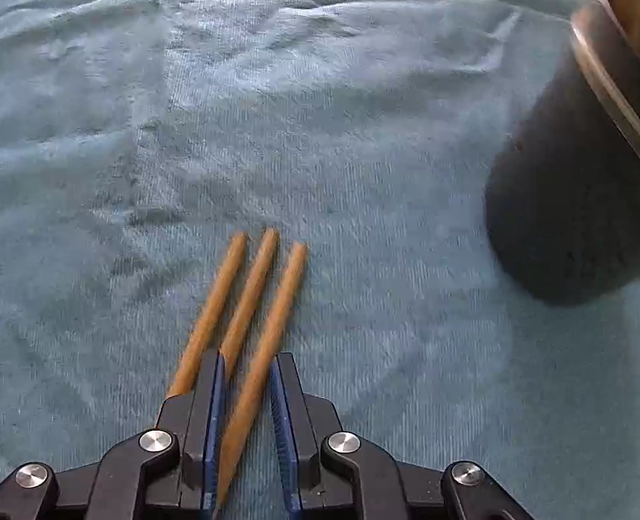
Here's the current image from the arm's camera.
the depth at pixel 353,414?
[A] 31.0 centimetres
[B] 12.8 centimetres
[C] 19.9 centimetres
[B]
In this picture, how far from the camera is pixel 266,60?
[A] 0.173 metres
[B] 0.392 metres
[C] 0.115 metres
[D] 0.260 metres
[A]
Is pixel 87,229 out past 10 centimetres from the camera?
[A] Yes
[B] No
[A]
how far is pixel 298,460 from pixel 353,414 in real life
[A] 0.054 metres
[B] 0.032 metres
[A]
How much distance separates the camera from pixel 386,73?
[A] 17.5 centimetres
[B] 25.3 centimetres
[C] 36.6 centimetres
[A]
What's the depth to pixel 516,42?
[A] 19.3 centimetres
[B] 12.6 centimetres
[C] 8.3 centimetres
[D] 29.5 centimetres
[A]
